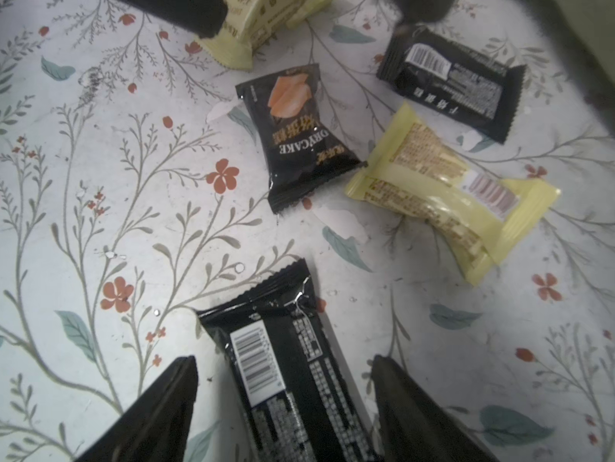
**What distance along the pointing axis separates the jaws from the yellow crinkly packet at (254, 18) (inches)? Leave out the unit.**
5.2

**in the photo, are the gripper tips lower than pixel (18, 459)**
no

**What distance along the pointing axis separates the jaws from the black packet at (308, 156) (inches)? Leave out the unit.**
3.0

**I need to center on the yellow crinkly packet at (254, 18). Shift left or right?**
left

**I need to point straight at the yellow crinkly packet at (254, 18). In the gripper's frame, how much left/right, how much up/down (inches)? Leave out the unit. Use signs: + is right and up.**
-0.8, +4.9

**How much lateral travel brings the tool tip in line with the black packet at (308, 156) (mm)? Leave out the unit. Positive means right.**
+12

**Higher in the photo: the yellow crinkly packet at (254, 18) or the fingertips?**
the yellow crinkly packet at (254, 18)

